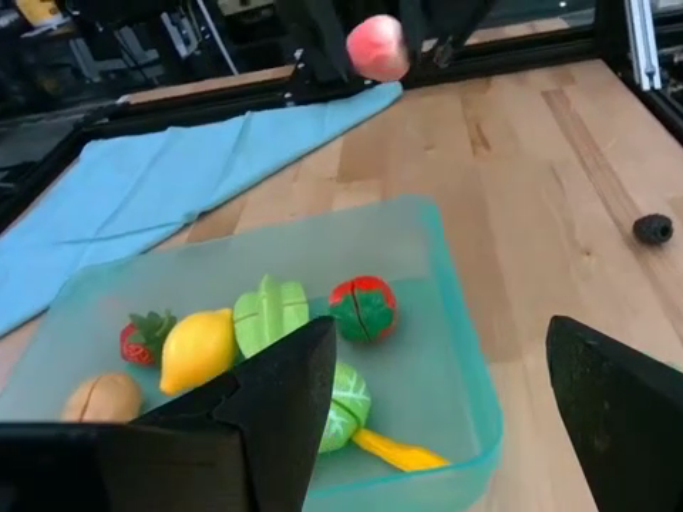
Input: Which gripper side, left or right, should face the lemon for a sideways push, as the camera sees it?
1) left
2) right
Output: 1)
Input: After giving the photo a quarter turn to the left, is the gripper above or below the lemon?
1) below
2) above
Output: 2)
